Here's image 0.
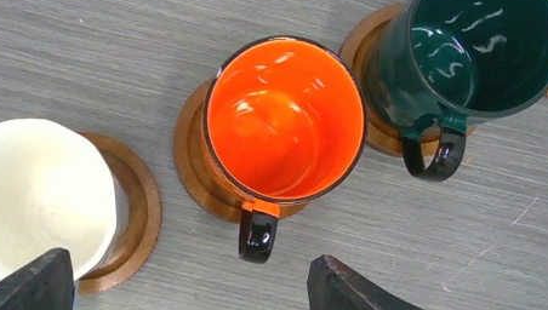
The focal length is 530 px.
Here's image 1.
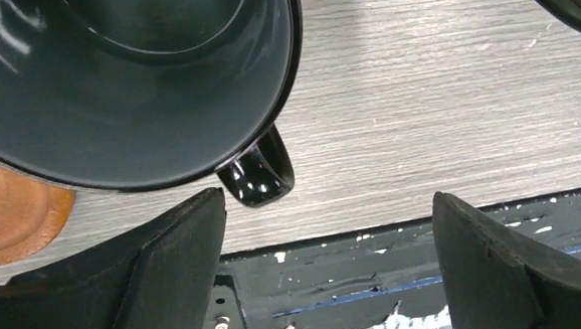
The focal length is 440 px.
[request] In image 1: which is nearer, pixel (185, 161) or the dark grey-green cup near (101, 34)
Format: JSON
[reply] {"result": "pixel (185, 161)"}
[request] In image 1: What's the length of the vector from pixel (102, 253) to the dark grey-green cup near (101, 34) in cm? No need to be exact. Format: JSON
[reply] {"result_cm": 12}
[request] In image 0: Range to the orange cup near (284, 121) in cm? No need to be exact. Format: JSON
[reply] {"result_cm": 37}
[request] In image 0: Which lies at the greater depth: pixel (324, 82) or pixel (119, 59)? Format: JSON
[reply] {"result": "pixel (119, 59)"}
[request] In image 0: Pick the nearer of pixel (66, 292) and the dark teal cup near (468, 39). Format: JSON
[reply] {"result": "pixel (66, 292)"}
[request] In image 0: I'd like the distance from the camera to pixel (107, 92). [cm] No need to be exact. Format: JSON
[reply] {"result_cm": 36}
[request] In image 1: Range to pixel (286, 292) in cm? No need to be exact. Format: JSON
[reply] {"result_cm": 31}
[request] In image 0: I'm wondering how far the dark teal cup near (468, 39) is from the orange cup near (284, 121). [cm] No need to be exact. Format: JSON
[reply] {"result_cm": 13}
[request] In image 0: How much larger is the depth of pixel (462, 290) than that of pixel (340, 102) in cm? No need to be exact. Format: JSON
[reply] {"result_cm": 7}
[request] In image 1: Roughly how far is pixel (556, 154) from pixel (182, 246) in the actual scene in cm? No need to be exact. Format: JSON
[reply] {"result_cm": 26}
